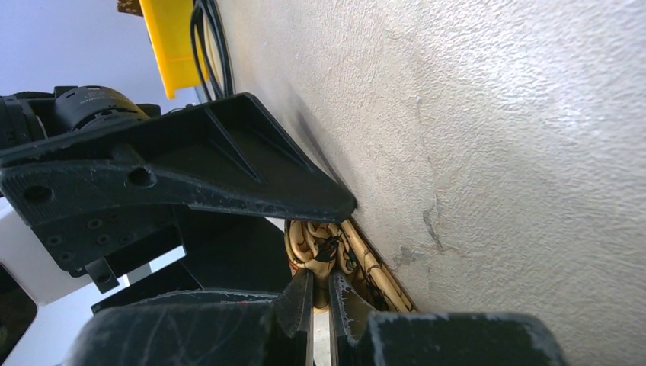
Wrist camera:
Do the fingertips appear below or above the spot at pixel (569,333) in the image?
The fingertips appear above the spot at pixel (569,333) in the image.
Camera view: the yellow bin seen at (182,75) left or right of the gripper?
Horizontally, the yellow bin is offset from the gripper to the left.
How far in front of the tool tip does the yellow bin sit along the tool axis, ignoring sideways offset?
Projected onto the approach axis, the distance from the fingertips to the yellow bin comes to 380mm.
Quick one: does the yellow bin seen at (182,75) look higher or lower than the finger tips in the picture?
In the picture, the yellow bin seen at (182,75) appears higher than the finger tips.
